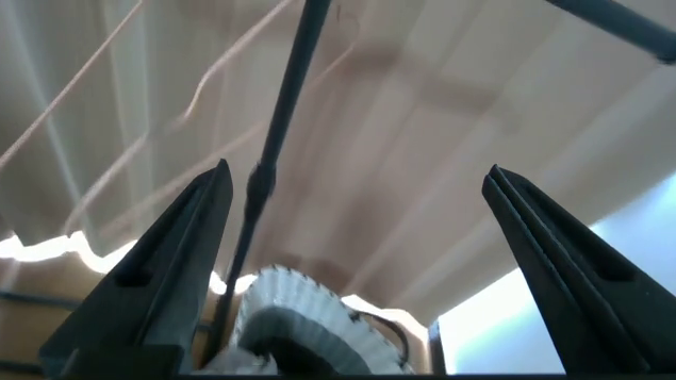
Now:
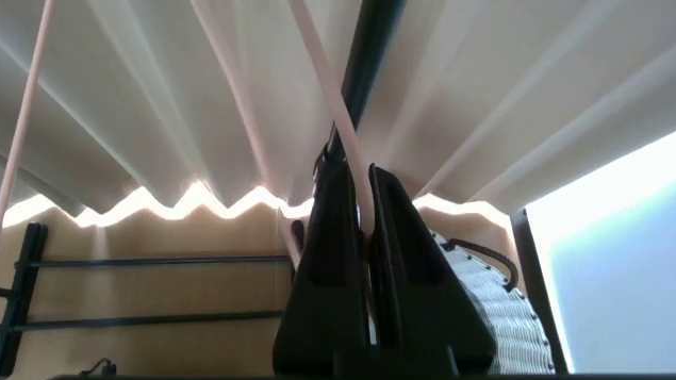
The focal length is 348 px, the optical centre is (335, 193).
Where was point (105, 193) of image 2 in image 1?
[41, 224]
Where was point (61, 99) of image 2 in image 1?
[48, 122]
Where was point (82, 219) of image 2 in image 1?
[3, 247]
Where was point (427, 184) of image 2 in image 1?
[352, 282]
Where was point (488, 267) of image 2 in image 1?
[386, 342]
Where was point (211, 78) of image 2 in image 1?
[182, 135]
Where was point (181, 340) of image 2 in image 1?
out of view
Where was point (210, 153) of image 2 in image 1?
[159, 206]
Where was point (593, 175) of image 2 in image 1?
[490, 290]
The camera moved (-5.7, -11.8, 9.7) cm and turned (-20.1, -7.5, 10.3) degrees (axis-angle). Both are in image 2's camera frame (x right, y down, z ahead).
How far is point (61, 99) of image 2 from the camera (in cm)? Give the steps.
In image 1: (48, 122)
Lens distortion: small
With the camera's turn undone = (48, 122) rotated by (20.1, 7.5, -10.3) degrees = (73, 48)
Parallax in y = 48 - 99 = -51 px
Pixels from centre = 48 - 193 = -145 px
Depth = (focal length × move down - pixels from centre × move ahead) / parallax = (348 × (-11.8) - (-145) × 9.7) / (-51) = (-4106.4 - (-1406.5)) / (-51) = -2699.9 / (-51) = 52.9 cm
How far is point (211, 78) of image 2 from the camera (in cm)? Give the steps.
In image 1: (182, 135)
Lens distortion: small
With the camera's turn undone = (182, 135) rotated by (20.1, 7.5, -10.3) degrees = (200, 31)
Parallax in y = 31 - 78 = -47 px
Pixels from centre = 31 - 193 = -162 px
Depth = (focal length × move down - pixels from centre × move ahead) / parallax = (348 × (-11.8) - (-162) × 9.7) / (-47) = (-4106.4 - (-1571.4)) / (-47) = -2535 / (-47) = 53.9 cm
